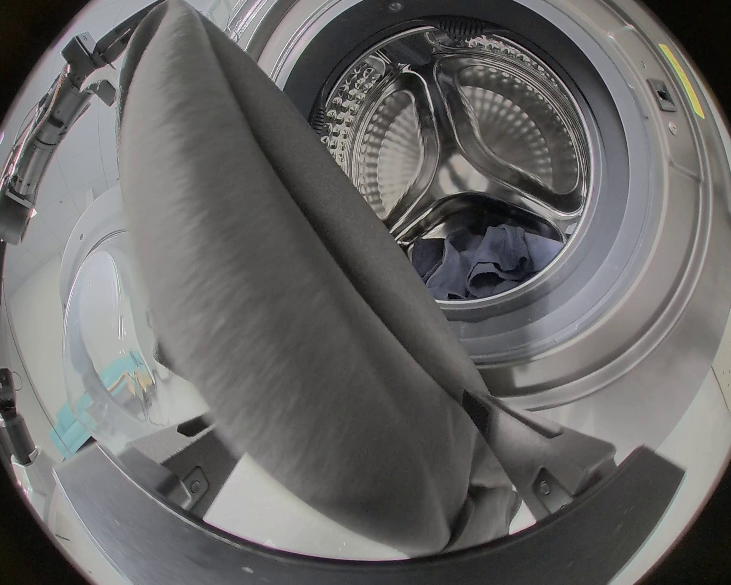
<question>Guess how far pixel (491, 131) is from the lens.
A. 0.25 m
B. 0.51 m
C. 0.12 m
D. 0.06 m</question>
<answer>A.</answer>
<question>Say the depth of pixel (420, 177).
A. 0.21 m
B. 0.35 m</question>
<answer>B.</answer>
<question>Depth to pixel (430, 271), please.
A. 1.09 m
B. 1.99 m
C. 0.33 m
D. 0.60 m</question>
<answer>C.</answer>
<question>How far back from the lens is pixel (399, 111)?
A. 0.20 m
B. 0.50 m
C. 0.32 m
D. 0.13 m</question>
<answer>C.</answer>
